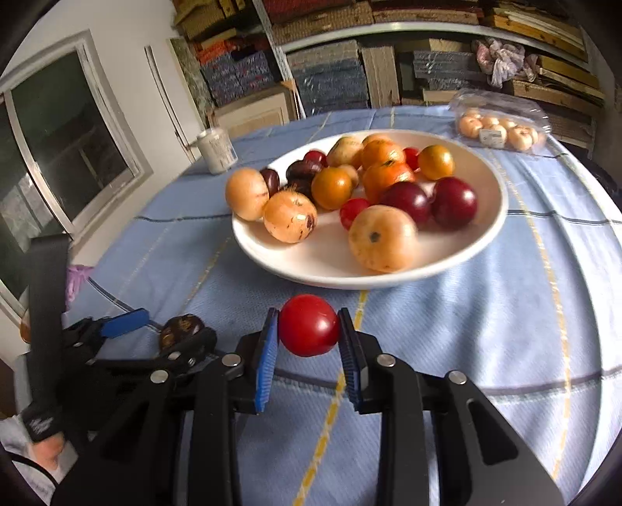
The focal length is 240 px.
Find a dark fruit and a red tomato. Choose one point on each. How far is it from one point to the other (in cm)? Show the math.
Dark fruit: at (454, 199), depth ≈ 14.5 cm
Red tomato: at (307, 320), depth ≈ 10.7 cm
Difference across the image ≈ 12.7 cm
Depth difference = 14.5 - 10.7 = 3.8 cm
Straight-line distance = sqrt(difference across the image^2 + depth difference^2) = sqrt(12.7^2 + 3.8^2) = 13.3 cm
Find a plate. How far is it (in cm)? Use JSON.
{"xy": [322, 260], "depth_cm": 18.1}
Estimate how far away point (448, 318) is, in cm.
12.8
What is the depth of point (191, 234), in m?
0.296
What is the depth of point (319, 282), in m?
0.131
